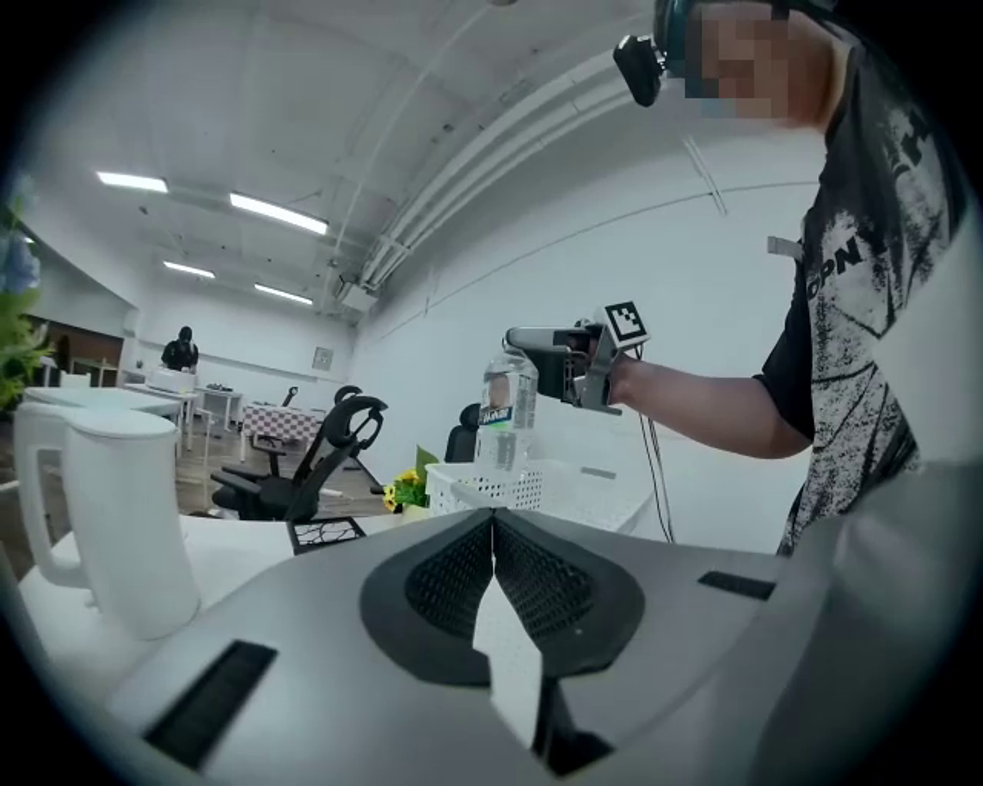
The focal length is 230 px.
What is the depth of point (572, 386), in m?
0.327
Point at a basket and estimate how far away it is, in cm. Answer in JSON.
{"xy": [595, 498], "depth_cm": 45.3}
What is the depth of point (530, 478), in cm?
49.7
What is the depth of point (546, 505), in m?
0.520
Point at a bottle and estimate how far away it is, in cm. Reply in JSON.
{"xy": [507, 418], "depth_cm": 27.6}
